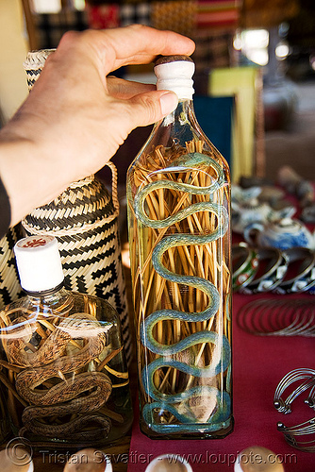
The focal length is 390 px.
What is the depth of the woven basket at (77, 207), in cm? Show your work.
Edges: (30, 52), (128, 364)
Real span ≈ 28.9 cm
Span in the image = √((128 − 30)² + (364 − 52)²) = 327 px
Depth = focal length × real span / span in the image = 390 × 28.9 / 327 = 34.5 cm
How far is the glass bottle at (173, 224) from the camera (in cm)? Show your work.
Edges: (173, 57), (185, 436)
Real span ≈ 30.7 cm
Span in the image = √((185 − 173)² + (436 − 57)²) = 379 px
Depth = focal length × real span / span in the image = 390 × 30.7 / 379 = 31.6 cm
